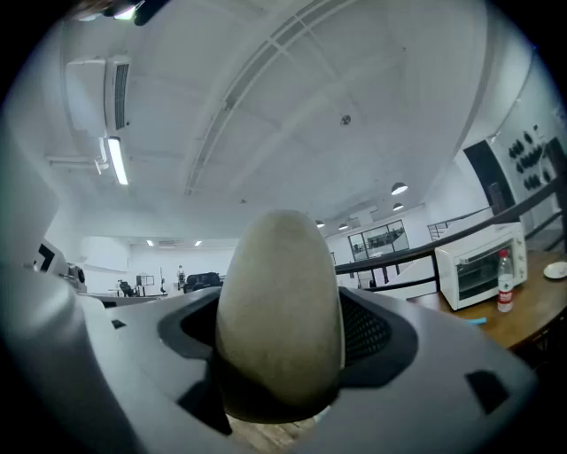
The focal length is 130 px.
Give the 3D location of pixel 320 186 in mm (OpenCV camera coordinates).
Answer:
(1208, -1306, 4390)

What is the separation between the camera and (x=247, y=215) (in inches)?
178.17

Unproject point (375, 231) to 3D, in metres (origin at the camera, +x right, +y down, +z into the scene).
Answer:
(4.863, 0.379, 6.404)

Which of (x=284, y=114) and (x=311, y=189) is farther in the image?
(x=311, y=189)

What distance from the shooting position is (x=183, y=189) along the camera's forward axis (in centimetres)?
306.4

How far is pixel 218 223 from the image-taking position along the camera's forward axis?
3971 millimetres

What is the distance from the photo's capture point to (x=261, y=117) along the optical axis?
2017mm

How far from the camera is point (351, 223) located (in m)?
6.495

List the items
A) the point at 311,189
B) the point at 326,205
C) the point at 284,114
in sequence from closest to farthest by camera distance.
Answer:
the point at 284,114
the point at 311,189
the point at 326,205

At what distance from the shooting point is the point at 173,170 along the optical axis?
7.949ft

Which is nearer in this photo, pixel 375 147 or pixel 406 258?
pixel 406 258

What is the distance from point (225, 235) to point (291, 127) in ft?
11.566

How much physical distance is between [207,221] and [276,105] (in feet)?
11.626

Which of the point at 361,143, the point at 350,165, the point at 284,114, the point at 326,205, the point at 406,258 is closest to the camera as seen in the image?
the point at 406,258

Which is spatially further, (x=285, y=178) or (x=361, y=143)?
(x=285, y=178)

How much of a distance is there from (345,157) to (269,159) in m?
2.005

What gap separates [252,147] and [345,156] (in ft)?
7.774

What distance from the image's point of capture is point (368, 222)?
5825mm

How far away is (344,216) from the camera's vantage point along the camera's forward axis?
6612 mm

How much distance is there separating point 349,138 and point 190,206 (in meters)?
4.666

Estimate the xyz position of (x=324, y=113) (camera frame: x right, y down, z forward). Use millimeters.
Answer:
(757, -2128, 2051)

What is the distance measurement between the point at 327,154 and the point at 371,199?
3865 millimetres

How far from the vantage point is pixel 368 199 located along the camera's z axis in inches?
220.58
